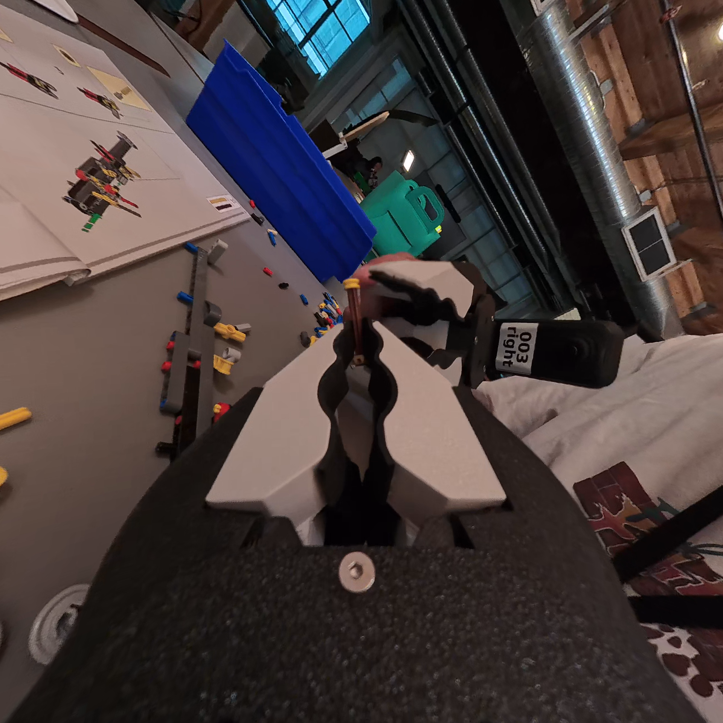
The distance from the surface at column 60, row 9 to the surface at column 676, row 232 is 526.2 cm.
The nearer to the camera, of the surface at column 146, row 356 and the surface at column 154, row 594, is the surface at column 154, row 594.
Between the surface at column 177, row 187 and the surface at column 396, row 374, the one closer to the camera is the surface at column 396, row 374.
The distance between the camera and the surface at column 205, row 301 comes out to 21.5 cm.
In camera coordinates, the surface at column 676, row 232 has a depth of 354.3 cm.
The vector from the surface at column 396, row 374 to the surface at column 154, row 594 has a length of 7.6 cm.
